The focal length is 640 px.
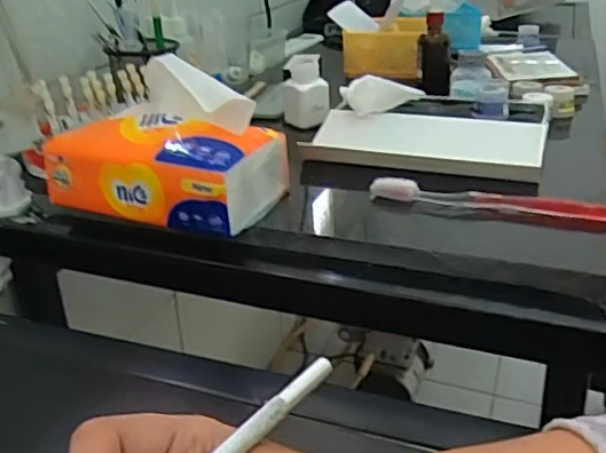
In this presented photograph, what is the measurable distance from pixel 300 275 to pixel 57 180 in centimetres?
21.3

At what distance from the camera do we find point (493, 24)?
1252 millimetres

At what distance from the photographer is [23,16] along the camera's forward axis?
59.1cm

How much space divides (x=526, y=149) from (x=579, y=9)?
122.4 cm

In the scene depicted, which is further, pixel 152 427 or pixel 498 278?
pixel 498 278

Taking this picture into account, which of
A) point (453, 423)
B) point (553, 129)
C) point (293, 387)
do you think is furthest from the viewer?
point (553, 129)

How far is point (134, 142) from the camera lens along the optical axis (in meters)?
0.498

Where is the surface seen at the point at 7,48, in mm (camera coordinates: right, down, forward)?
(-245, -148, 528)

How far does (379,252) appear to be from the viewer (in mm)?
462

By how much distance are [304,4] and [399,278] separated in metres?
1.174

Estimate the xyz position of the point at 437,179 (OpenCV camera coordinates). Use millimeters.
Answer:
(123, -44, 583)

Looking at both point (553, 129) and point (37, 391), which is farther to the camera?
point (553, 129)

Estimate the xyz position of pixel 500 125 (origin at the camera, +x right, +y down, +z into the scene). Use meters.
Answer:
(0.192, -0.099, 0.615)

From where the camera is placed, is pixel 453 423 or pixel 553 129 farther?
pixel 553 129

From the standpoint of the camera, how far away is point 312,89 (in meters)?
0.685

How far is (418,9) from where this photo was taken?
3.305 ft

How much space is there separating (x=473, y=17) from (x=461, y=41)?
4.3cm

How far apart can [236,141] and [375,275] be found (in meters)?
0.146

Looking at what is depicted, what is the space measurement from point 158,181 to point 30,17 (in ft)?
0.817

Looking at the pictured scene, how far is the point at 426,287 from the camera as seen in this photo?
0.454 meters

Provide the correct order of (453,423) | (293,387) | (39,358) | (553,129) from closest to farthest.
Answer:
(293,387)
(453,423)
(39,358)
(553,129)

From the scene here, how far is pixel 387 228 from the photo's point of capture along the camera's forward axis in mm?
529

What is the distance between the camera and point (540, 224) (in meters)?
0.488
